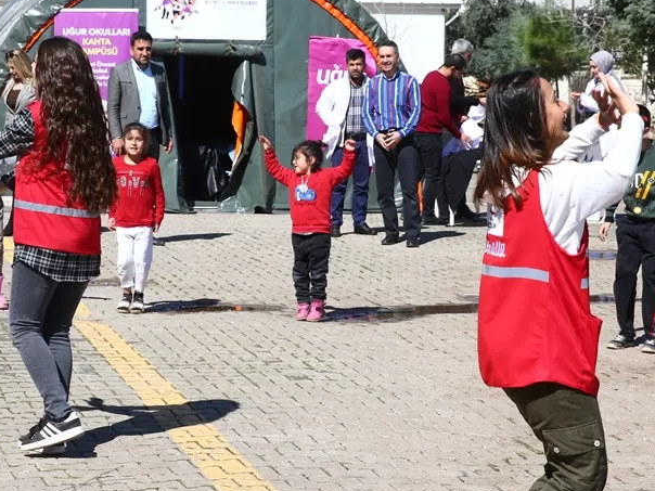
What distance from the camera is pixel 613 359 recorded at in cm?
978

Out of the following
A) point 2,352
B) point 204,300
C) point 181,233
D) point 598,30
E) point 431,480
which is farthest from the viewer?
point 598,30

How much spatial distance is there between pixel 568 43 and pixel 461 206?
124 feet

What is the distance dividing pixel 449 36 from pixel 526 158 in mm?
61056

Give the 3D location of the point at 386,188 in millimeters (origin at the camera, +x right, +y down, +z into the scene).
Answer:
(602, -587, 15583)

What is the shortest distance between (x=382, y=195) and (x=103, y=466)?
8931 millimetres

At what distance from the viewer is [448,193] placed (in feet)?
58.1

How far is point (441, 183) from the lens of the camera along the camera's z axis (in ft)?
57.7

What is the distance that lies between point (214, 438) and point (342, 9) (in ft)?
39.7

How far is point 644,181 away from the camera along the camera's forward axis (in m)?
9.89

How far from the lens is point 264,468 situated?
270 inches

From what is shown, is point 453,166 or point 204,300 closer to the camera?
point 204,300

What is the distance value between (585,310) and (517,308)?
0.24 metres

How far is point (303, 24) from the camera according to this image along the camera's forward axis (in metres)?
18.8

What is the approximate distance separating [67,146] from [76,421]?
1.26 meters

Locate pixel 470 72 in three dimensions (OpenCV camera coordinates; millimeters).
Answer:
(5383, -6555, 57726)

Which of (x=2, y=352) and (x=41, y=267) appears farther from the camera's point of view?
(x=2, y=352)

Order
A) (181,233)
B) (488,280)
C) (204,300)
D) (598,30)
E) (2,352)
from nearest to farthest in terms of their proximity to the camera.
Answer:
(488,280)
(2,352)
(204,300)
(181,233)
(598,30)

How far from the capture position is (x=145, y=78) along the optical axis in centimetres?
1457

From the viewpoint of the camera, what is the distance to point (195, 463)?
22.7 feet

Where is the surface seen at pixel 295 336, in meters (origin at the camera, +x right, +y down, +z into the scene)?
(-0.22, 0.62, 10.35)

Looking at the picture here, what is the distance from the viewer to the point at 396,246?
15.5m

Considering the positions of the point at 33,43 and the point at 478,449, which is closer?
the point at 478,449
